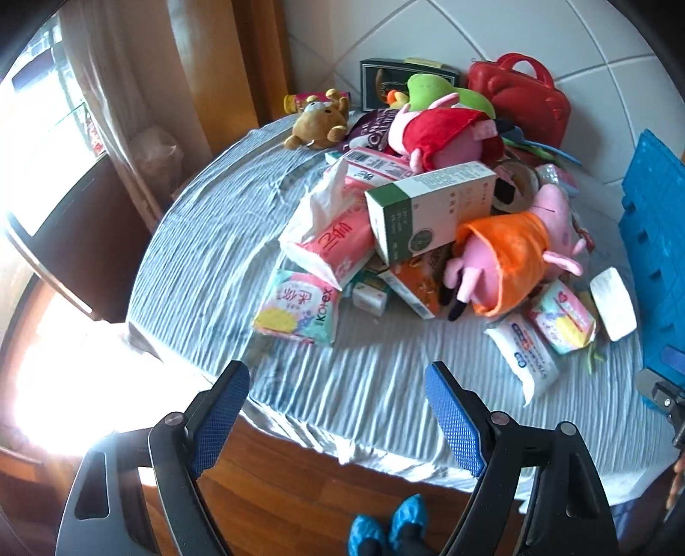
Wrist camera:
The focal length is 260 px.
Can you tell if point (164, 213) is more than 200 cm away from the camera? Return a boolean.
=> false
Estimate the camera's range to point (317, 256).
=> It's roughly 25.3 cm from the lens.
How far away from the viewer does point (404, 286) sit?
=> The depth is 27.0 cm.
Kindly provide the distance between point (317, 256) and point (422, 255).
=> ~12.4 cm
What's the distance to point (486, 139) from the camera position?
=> Roughly 23.6 cm.
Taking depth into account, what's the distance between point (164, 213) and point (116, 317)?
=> Around 76.9 cm, point to point.
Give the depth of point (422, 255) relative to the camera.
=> Its depth is about 29.1 cm.
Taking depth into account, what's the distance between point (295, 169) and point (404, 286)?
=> Around 36.3 cm.
